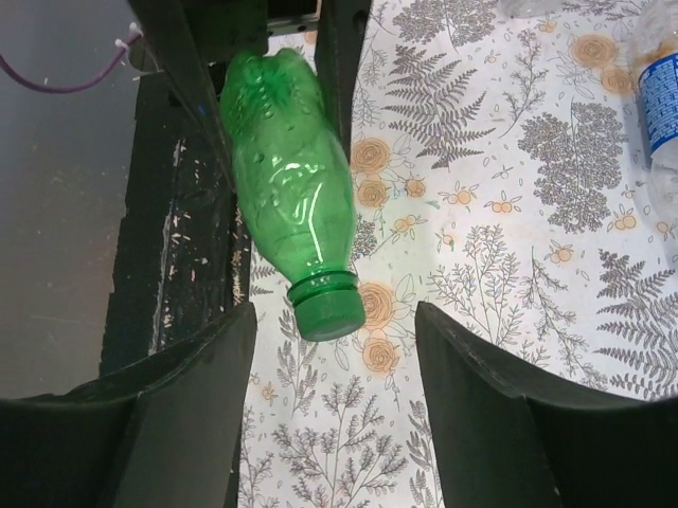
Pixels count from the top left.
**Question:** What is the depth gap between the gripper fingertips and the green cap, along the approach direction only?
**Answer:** 0.9 cm

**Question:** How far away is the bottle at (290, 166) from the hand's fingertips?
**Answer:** 7.3 cm

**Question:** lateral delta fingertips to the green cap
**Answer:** left 0.2 cm

